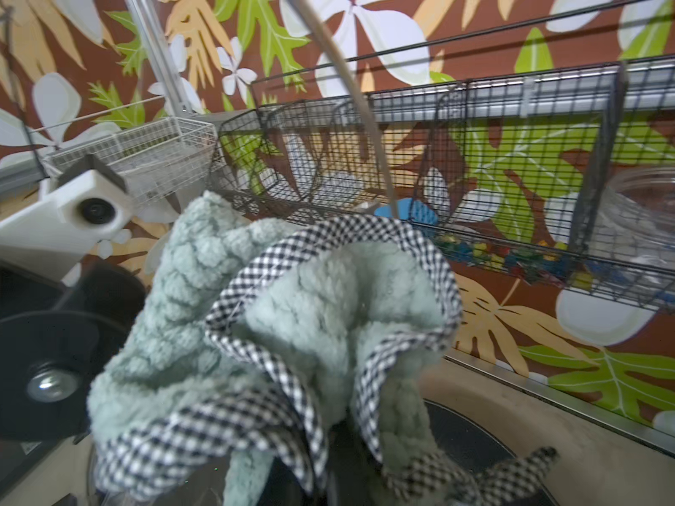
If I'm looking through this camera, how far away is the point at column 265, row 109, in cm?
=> That's 46.5 cm.
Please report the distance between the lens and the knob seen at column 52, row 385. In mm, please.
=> Around 100 mm.
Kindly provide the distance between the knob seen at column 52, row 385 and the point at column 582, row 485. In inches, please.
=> Best guess: 20.4 in.
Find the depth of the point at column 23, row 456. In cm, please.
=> 43.9 cm, roughly.
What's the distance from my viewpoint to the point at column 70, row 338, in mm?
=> Estimated at 99 mm.
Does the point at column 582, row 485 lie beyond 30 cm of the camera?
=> Yes.
